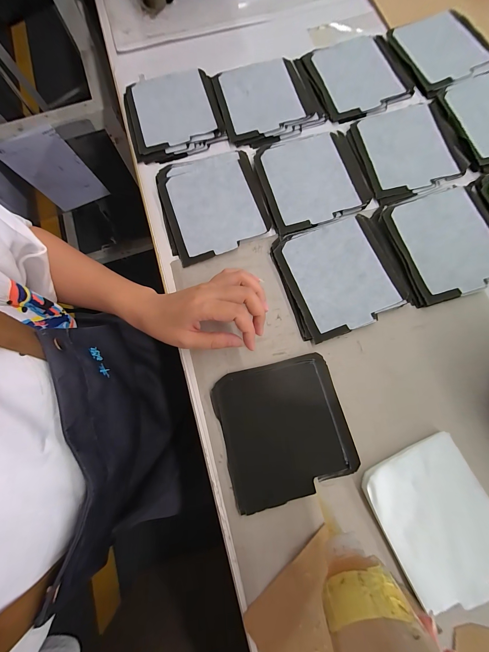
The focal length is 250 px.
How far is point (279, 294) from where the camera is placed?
1.056ft

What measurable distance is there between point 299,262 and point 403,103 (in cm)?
31.1

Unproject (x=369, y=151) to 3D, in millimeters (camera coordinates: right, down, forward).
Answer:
(179, -249, 362)

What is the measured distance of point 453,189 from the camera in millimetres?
343

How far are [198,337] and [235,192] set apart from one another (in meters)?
0.21

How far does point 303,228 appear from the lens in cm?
33.5

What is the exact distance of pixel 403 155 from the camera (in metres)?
0.35

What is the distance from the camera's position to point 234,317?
0.25 meters

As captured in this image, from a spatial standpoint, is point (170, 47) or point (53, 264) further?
point (170, 47)

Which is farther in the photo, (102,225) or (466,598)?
(102,225)

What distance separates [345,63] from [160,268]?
437mm

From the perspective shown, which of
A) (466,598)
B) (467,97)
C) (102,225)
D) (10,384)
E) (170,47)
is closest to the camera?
(10,384)

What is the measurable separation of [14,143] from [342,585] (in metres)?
0.88

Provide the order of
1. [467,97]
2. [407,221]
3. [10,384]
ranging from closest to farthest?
[10,384] < [407,221] < [467,97]

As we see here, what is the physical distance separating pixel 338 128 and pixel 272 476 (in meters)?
0.47

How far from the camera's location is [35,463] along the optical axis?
0.667ft

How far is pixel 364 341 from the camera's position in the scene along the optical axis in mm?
303

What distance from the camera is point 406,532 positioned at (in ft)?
0.81

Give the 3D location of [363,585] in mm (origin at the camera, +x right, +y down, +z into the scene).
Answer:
(78, 169, 166)

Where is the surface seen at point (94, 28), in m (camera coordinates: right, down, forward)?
(-0.353, -0.699, 0.598)

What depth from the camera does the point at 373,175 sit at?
35.4 cm

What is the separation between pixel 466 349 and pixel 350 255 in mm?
174

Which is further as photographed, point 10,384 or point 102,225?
point 102,225
